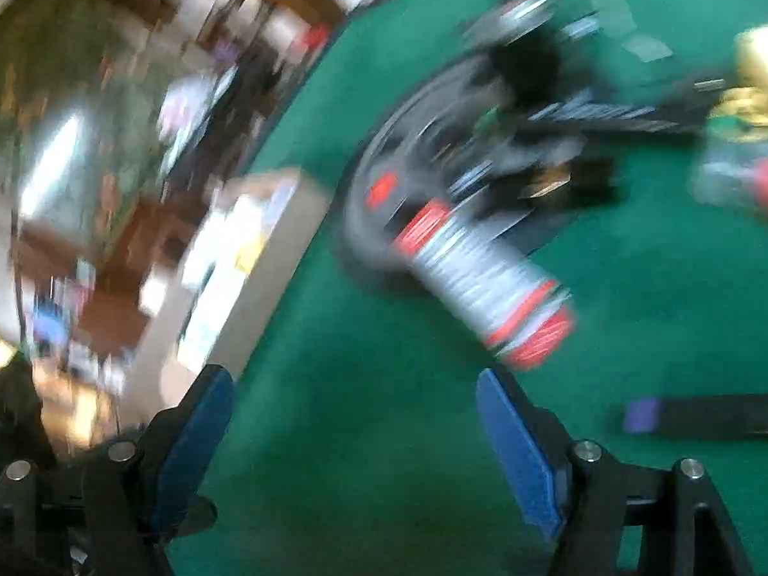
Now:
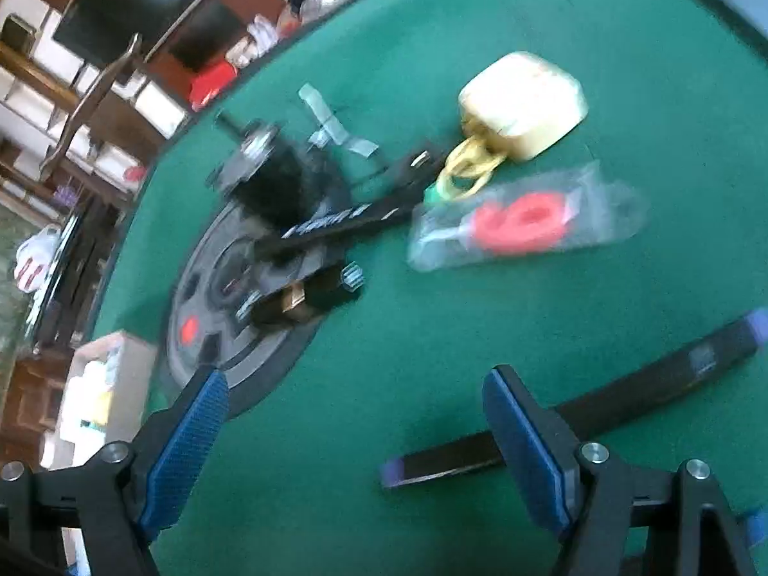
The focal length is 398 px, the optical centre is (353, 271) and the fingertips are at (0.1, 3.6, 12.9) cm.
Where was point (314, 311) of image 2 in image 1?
[562, 204]
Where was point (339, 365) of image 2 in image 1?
[587, 271]
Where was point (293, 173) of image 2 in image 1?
[551, 55]
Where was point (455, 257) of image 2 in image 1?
[734, 199]
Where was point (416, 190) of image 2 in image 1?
[696, 114]
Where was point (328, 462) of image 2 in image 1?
[557, 379]
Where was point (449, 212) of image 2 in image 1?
[733, 150]
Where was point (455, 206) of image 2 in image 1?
[739, 147]
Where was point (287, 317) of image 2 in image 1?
[529, 201]
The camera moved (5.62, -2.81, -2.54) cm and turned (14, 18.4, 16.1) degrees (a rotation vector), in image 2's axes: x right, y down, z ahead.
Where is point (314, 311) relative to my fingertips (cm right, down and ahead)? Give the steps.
Same point in image 1: (562, 204)
Lens distortion: too large to triangulate
Depth by eye ~ 21.2 cm
Right of the camera = (x - centre x) * depth / focal length = (314 - 353) * 21.2 / 398 = -2.1 cm
Down from the camera = (y - centre y) * depth / focal length = (311 - 271) * 21.2 / 398 = 2.1 cm
Offset = (right, down, depth) - fingertips = (-2.1, 2.1, 21.2) - (0.1, 3.6, 12.9) = (-2.2, -1.5, 8.3) cm
Between the fingers? no
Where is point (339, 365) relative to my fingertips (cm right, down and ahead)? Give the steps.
Same point in image 1: (587, 271)
Lens distortion: too large to triangulate
Depth by eye ~ 19.2 cm
Right of the camera = (x - centre x) * depth / focal length = (339 - 353) * 19.2 / 398 = -0.7 cm
Down from the camera = (y - centre y) * depth / focal length = (365 - 271) * 19.2 / 398 = 4.5 cm
Offset = (right, down, depth) - fingertips = (-0.7, 4.5, 19.2) - (0.1, 3.6, 12.9) = (-0.8, 0.9, 6.3) cm
Between the fingers? no
